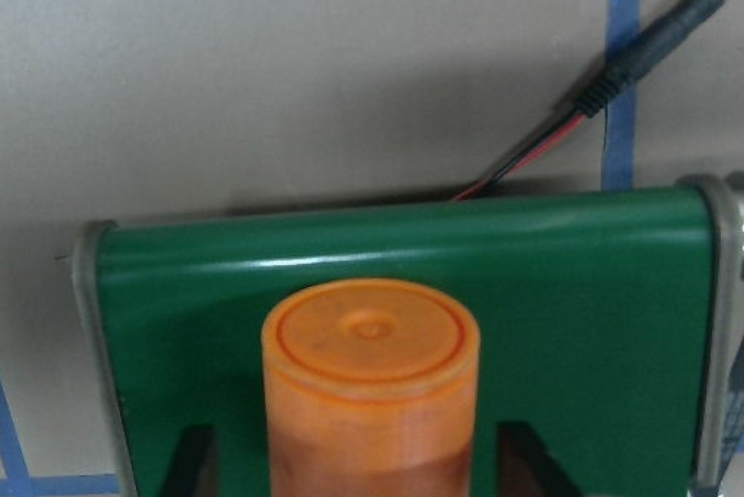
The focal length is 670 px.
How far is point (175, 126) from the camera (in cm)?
23.0
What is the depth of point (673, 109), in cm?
21.9
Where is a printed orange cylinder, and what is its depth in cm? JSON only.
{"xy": [369, 357], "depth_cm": 13.5}
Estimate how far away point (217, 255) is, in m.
0.169
